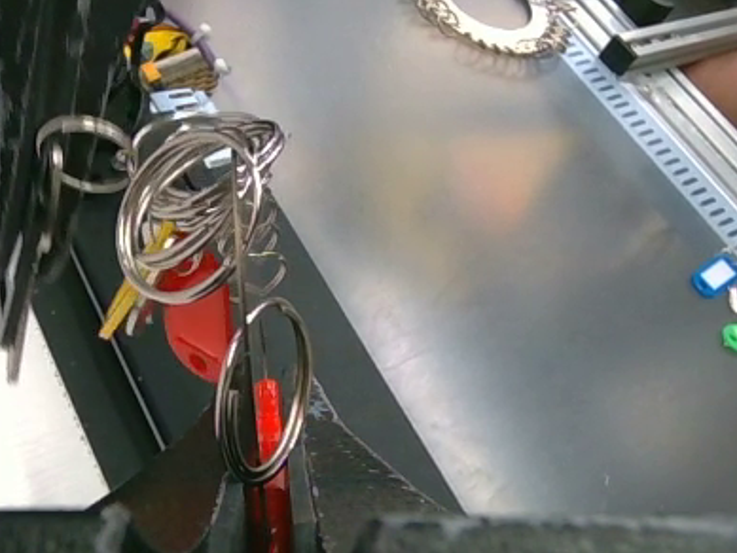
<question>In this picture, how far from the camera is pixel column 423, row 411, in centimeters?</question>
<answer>43.3 cm</answer>
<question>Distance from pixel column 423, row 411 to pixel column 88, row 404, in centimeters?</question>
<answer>18.7 cm</answer>
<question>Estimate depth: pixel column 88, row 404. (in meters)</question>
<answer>0.366 m</answer>
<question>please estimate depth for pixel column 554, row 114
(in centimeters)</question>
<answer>63.7 cm</answer>
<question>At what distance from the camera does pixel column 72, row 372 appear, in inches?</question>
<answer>14.7 in</answer>
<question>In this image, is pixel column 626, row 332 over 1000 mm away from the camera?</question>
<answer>no</answer>
